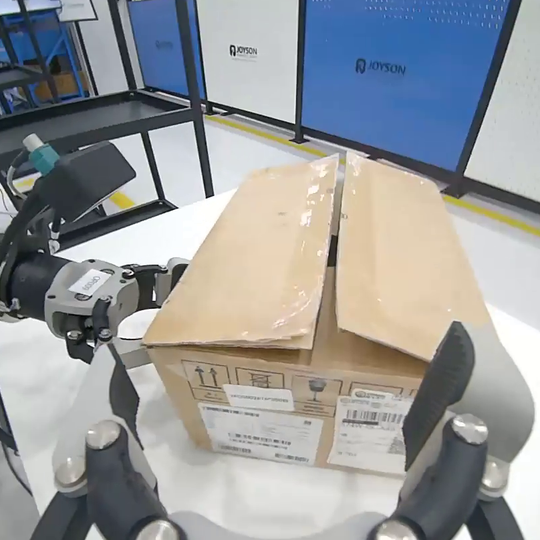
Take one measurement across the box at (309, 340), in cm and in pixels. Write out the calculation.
Physical size ≈ 35.3 cm
Edges: (242, 455), (409, 173)
Size in pixels = √((409 − 242)² + (455 − 173)²) = 328 px
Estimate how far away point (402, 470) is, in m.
0.299
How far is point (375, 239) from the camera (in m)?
0.267
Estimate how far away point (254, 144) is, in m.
2.602
